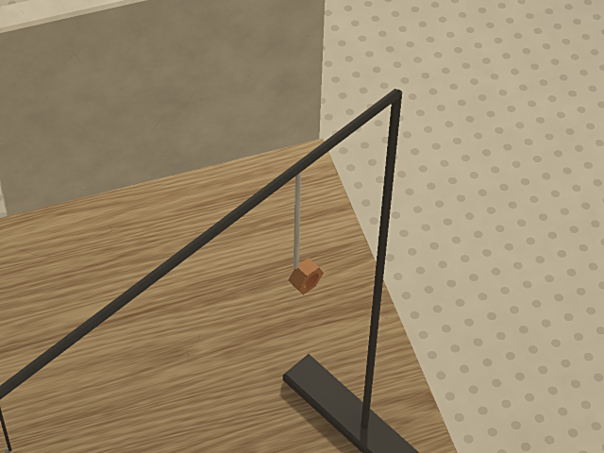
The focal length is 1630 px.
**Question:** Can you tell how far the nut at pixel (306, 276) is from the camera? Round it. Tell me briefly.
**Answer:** About 3 feet.

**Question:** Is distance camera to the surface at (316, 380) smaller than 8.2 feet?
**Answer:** Yes.

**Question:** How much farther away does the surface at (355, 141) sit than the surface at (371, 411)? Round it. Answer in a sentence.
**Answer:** The surface at (355, 141) is farther by 4 feet.

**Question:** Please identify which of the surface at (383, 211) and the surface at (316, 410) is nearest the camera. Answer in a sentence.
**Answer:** The surface at (383, 211) is nearer the lens.

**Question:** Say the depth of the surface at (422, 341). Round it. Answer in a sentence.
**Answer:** The surface at (422, 341) sits about 8 feet away.

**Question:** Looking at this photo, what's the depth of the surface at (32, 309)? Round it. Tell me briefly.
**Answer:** Close to 5 feet.

